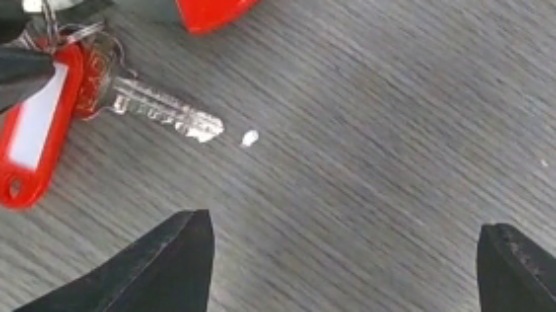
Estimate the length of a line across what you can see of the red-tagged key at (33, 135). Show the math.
Physical span ≈ 4.5 cm
Edge pixels: (9, 205), (65, 45)
Span in the image = √((65 − 9)² + (205 − 45)²) = 170 px
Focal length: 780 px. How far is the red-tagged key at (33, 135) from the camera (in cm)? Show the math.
Depth = focal length × physical span ÷ span in the image = 780 × 4.5 ÷ 170 = 20.6 cm
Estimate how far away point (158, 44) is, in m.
0.21
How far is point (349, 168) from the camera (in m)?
0.21
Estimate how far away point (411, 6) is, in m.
0.21
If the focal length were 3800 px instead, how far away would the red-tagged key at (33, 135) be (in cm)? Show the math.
Depth = focal length × physical span ÷ span in the image = 3800 × 4.5 ÷ 170 = 100.6 cm
